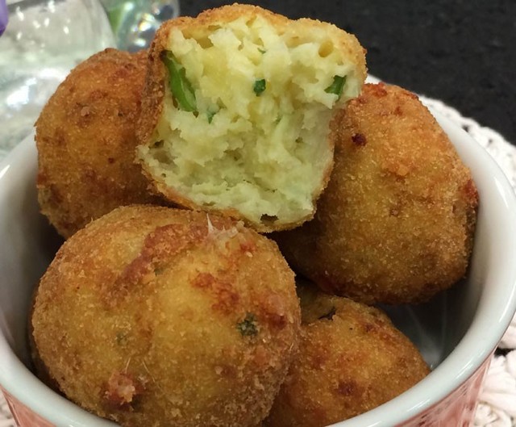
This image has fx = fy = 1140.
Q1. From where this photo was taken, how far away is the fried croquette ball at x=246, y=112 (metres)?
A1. 0.205 m

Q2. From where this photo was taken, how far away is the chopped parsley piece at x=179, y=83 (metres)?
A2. 0.207 m

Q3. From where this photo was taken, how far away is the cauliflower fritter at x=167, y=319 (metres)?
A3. 0.186 m

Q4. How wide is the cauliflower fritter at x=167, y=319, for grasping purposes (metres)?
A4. 0.044 m

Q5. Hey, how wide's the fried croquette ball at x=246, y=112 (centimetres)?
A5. 4.0 cm

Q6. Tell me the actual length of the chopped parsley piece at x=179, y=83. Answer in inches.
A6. 0.5 in

